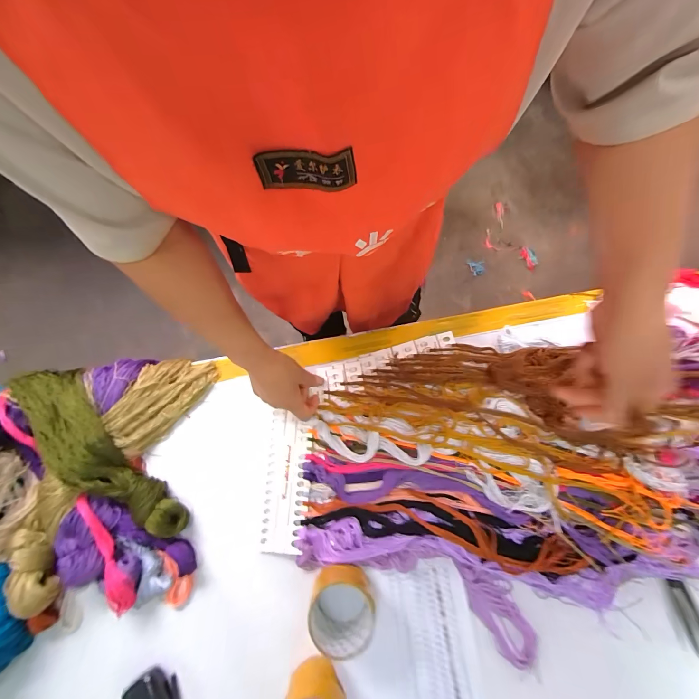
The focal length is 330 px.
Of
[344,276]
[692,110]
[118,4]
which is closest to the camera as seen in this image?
[118,4]

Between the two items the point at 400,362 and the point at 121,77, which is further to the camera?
the point at 400,362

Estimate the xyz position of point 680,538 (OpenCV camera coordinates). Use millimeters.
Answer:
(484, 277, 480)

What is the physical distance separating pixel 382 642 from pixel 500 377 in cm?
42.3

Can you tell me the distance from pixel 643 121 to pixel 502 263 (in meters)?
1.16

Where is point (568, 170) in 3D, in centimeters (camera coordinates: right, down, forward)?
(92.1, -75.5, 138.2)

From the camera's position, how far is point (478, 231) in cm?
139.2

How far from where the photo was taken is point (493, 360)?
1.801ft

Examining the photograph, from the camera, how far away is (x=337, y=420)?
534 mm

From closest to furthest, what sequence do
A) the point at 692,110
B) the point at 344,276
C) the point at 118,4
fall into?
the point at 118,4 → the point at 692,110 → the point at 344,276

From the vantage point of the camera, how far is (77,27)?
139 millimetres

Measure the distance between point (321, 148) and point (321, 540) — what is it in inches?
19.70

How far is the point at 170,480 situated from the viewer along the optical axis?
528 millimetres

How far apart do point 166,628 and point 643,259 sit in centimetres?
73.8

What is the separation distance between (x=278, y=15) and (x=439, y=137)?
106 mm

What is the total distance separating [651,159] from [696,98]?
0.04m

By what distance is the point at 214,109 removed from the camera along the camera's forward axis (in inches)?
6.67

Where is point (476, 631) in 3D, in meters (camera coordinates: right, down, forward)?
(0.180, 0.402, 0.468)

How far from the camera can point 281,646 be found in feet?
1.51

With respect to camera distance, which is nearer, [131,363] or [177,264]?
[177,264]

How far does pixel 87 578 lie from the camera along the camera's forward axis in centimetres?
45.0

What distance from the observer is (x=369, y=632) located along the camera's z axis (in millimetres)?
415

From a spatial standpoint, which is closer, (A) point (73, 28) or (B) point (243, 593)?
(A) point (73, 28)
